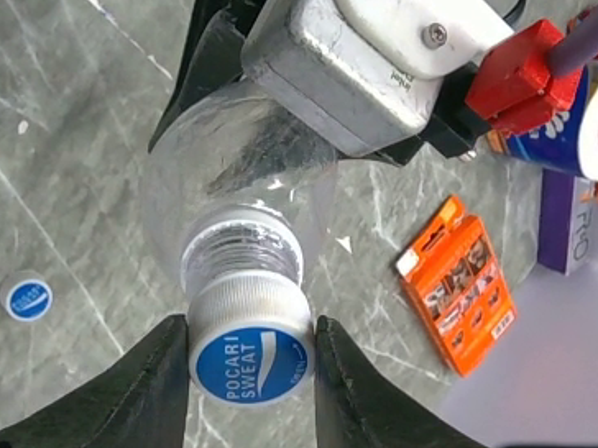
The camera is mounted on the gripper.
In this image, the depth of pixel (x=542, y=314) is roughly 77.3 centimetres.
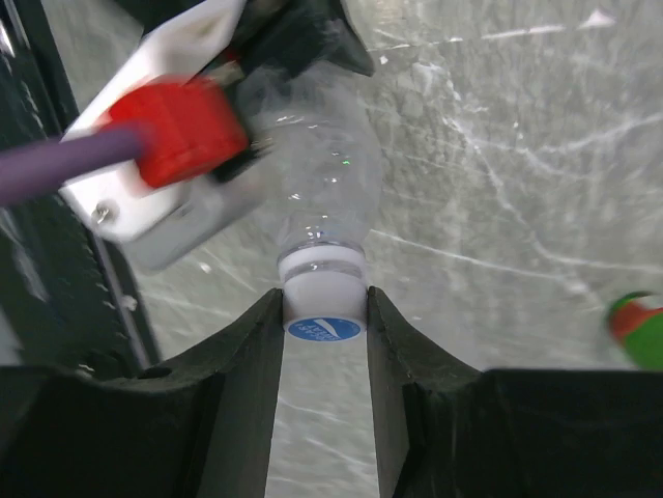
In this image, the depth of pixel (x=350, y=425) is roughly 47.0 centimetres.
